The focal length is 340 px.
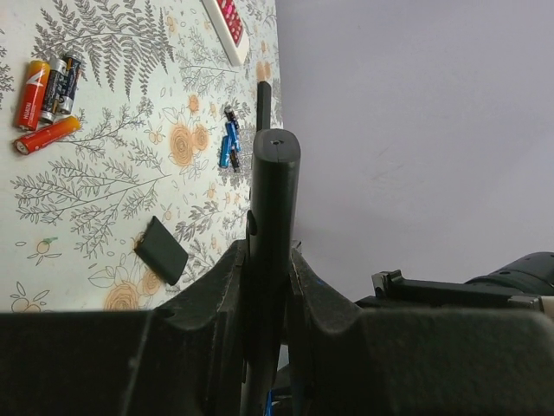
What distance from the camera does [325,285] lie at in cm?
9.6

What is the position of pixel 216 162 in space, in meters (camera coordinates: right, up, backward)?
(-0.068, 0.062, -0.434)

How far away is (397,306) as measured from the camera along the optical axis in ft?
0.60

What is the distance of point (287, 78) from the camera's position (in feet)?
2.34

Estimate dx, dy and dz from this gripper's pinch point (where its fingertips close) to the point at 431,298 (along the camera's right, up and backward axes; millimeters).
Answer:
(90, -30, -36)

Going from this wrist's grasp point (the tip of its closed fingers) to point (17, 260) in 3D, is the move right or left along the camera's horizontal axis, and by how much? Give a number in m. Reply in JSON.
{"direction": "left", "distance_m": 0.150}

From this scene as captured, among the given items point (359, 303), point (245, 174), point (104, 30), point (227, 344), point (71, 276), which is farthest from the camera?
point (245, 174)

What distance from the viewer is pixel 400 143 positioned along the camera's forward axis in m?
0.68

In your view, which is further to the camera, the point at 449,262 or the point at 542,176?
the point at 449,262

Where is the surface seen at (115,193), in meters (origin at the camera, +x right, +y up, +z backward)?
(-0.125, 0.014, -0.273)

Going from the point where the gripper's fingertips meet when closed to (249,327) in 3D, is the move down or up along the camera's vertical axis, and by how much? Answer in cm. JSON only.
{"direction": "down", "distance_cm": 2.1}

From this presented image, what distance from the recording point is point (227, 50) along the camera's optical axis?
0.45 meters

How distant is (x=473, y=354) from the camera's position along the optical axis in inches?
1.25

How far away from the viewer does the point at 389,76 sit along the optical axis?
657 millimetres

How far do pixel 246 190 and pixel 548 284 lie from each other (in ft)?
1.28

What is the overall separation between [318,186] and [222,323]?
0.70m

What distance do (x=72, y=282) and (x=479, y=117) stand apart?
2.266ft

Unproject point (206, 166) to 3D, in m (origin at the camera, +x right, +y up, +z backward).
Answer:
(-0.076, 0.053, -0.408)

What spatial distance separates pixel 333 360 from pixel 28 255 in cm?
22.6

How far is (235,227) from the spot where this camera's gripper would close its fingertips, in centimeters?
33.8

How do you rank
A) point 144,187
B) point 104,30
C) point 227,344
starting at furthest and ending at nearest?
point 144,187 > point 104,30 > point 227,344

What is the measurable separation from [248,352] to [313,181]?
2.134 ft

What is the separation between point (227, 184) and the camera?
0.46 metres

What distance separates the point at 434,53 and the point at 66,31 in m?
0.62

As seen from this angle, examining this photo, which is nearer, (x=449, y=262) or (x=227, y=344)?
(x=227, y=344)

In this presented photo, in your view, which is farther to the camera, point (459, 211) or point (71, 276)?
point (459, 211)

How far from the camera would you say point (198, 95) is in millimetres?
392
